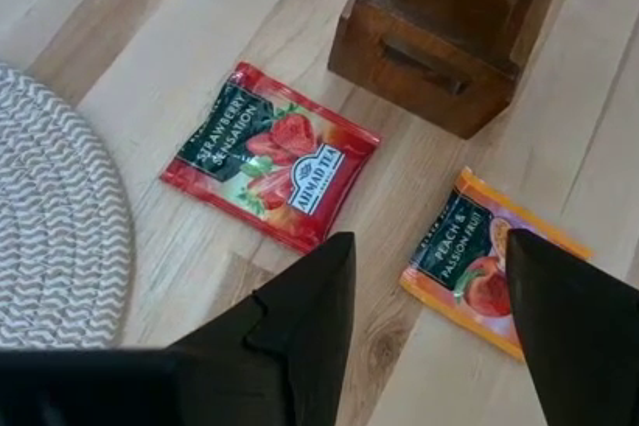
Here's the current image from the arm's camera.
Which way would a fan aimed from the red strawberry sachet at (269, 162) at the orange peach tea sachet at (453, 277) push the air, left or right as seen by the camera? Right
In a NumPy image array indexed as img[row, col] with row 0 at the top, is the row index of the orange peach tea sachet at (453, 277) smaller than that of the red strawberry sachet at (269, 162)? No
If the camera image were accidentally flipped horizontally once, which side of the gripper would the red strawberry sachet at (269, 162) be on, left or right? Right
